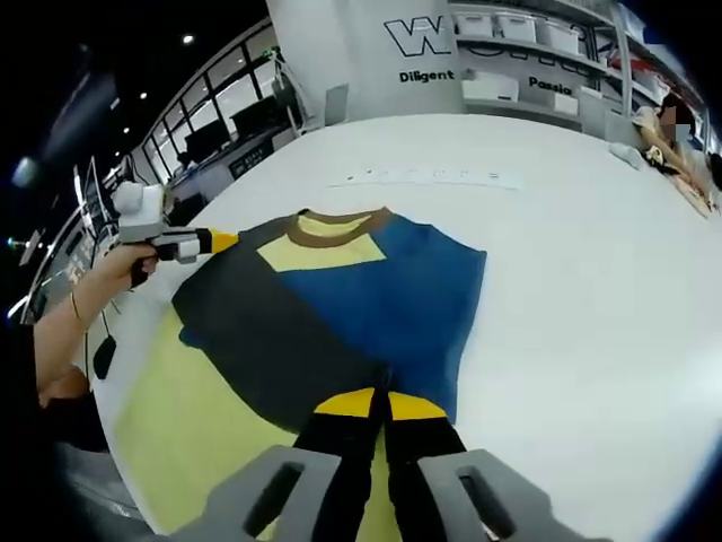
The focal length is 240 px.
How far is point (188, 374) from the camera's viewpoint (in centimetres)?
16.5

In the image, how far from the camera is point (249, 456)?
11.8 centimetres

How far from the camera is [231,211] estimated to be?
397mm

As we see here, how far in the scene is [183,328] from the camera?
0.664 feet

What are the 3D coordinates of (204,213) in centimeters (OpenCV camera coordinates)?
(-37.7, -14.9, 43.0)

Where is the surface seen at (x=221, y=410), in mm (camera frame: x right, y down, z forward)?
(-119, 105, 142)

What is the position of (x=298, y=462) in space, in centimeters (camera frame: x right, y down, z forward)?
(-2.1, 5.3, 5.2)

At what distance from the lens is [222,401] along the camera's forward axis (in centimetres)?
14.7

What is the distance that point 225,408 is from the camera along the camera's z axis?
143 mm

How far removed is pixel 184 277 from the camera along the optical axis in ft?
0.89

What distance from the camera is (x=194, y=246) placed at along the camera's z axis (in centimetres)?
22.6

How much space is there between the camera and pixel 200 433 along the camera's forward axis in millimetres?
127
